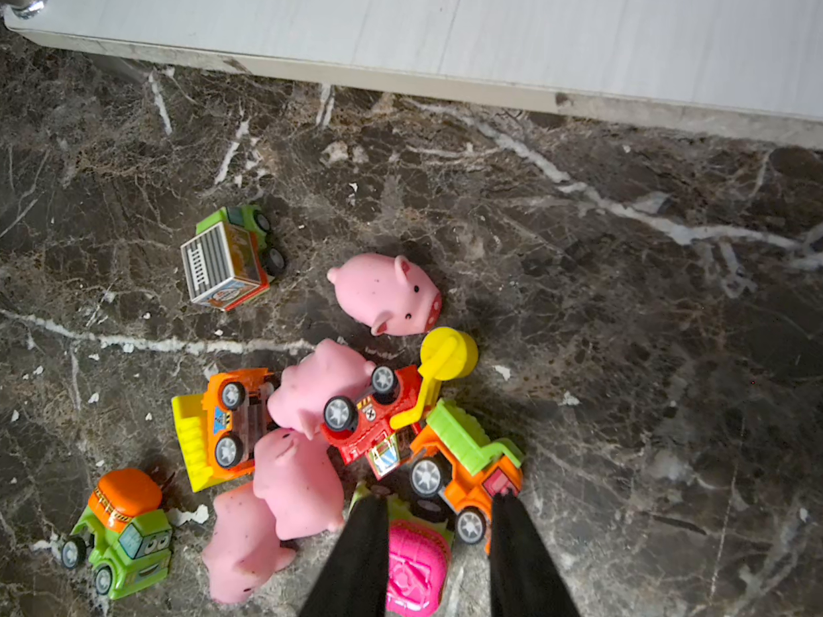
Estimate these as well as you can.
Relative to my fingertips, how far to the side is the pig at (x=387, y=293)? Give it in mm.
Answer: Left by 20 mm.
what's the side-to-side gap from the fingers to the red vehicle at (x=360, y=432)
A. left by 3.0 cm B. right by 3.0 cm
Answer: A.
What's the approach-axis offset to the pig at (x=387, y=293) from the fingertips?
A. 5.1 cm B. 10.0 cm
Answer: B.
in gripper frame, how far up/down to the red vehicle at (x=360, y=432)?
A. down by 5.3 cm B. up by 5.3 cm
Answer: A.
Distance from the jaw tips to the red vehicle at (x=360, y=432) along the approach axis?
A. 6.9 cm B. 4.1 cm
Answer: A.
